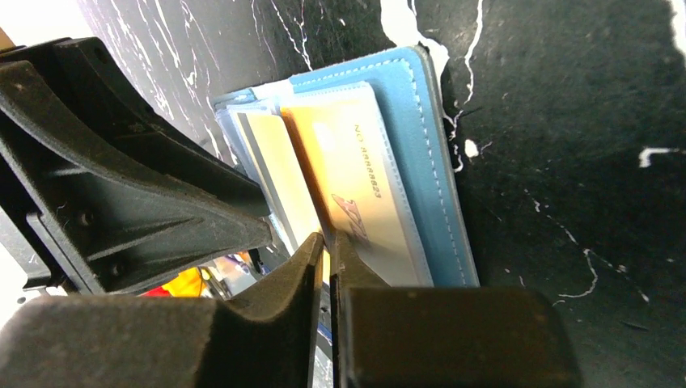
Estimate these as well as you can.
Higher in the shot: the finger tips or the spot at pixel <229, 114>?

The spot at pixel <229, 114>

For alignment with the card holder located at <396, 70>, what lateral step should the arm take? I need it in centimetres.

Right by 2.1 cm

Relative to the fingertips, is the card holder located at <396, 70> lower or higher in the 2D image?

Higher

